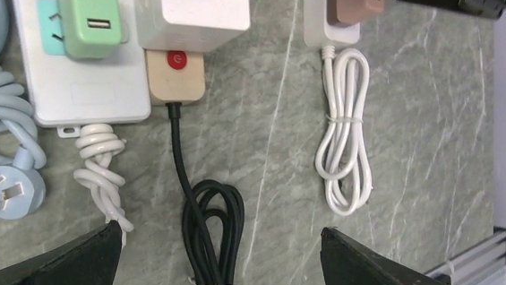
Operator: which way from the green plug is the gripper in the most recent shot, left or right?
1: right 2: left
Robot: 1
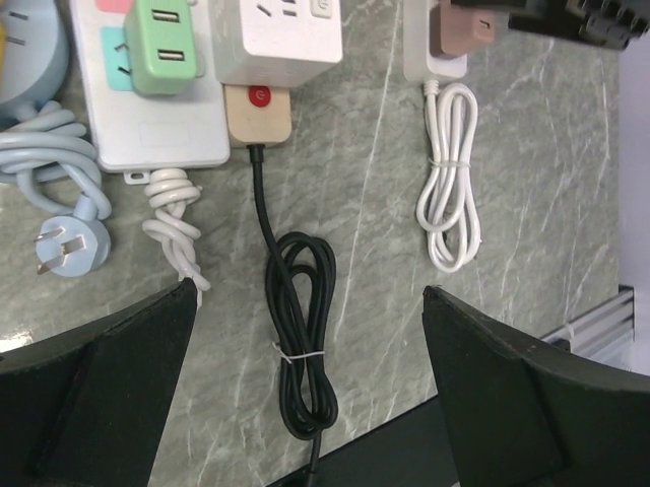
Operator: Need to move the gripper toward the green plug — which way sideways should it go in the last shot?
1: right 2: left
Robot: 2
